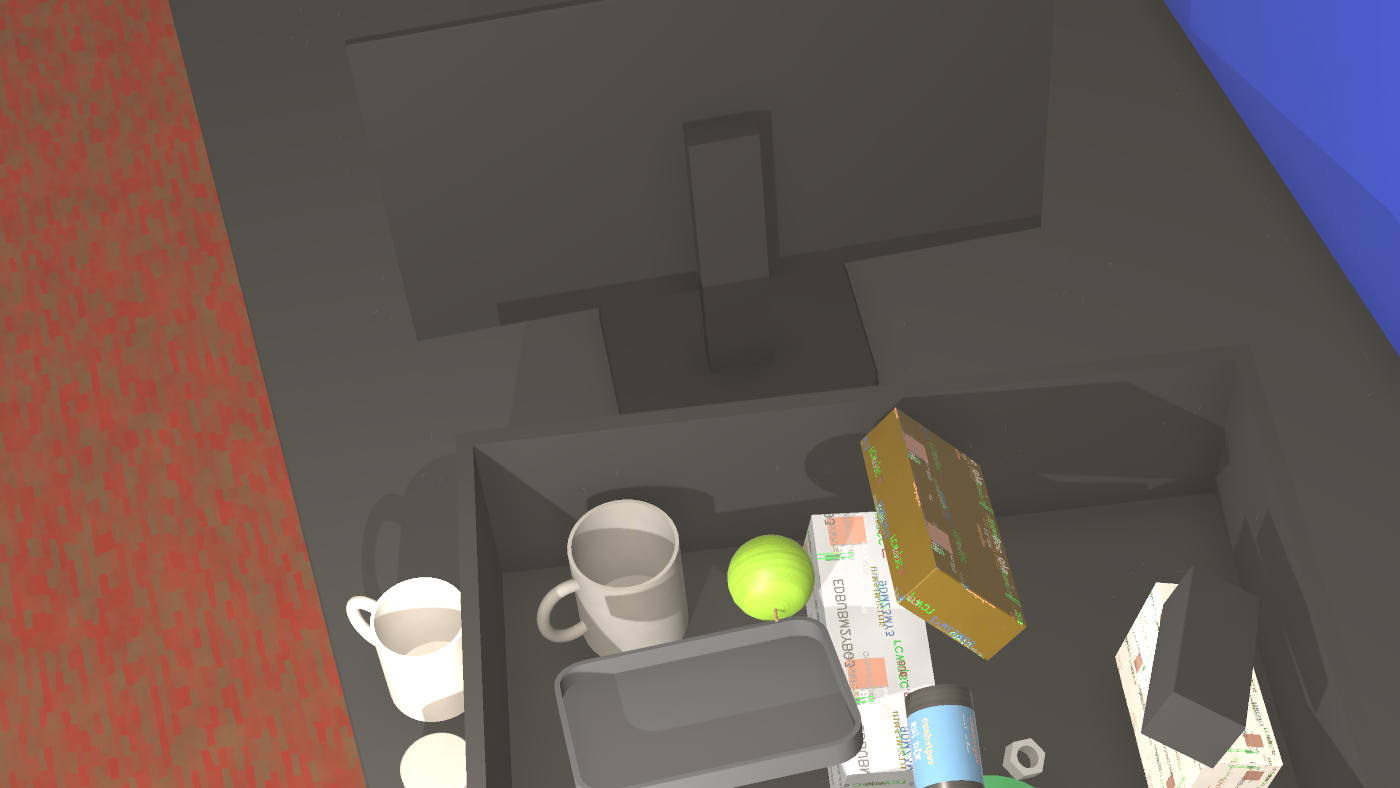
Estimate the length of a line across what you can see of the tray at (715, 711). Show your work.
Actual span ≈ 19.9 cm
Edge pixels: (566, 743), (847, 683)
Span in pixels = √((847 - 566)² + (743 - 683)²) = 287 px
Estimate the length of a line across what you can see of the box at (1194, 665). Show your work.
Actual span ≈ 6.5 cm
Edge pixels: (1154, 658), (1251, 675)
Span in pixels = √((1251 - 1154)² + (675 - 658)²) = 98 px
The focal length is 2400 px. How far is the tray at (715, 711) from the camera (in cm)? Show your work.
Depth = focal length · actual span / span in pixels = 2400 · 19.9 / 287 = 166.4 cm
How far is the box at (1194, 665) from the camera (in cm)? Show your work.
Depth = focal length · actual span / span in pixels = 2400 · 6.5 / 98 = 159.2 cm
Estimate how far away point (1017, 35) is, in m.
1.833
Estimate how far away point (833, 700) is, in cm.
166.3
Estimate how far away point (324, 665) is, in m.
2.802
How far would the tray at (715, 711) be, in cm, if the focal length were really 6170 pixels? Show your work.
Depth = focal length · actual span / span in pixels = 6170 · 19.9 / 287 = 427.8 cm
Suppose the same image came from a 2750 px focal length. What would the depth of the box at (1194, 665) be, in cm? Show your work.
Depth = focal length · actual span / span in pixels = 2750 · 6.5 / 98 = 182.4 cm
